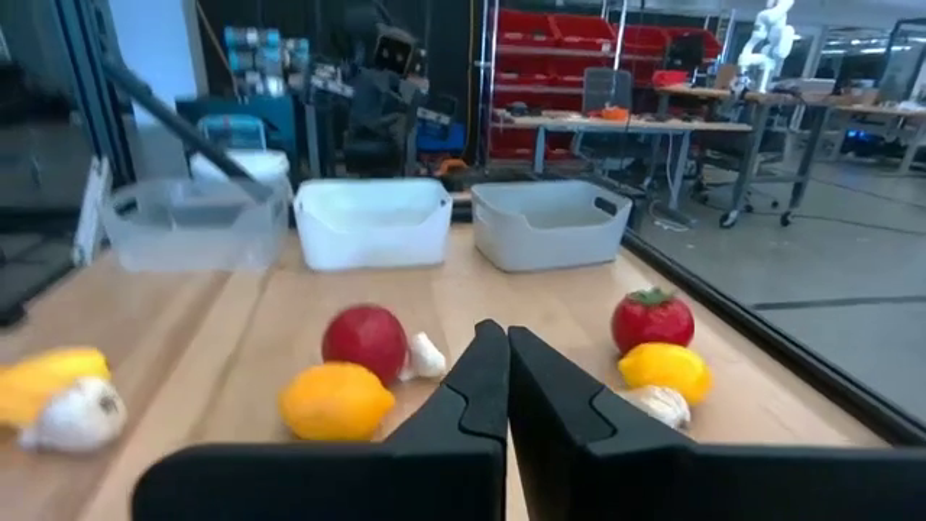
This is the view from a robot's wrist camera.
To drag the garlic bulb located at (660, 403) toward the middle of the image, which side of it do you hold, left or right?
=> left
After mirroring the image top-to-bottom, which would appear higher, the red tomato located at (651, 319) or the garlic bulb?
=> the garlic bulb
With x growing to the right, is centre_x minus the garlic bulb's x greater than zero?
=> no
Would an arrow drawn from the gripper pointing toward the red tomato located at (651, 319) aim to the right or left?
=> right
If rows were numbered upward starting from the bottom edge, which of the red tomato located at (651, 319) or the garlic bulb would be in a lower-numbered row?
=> the garlic bulb
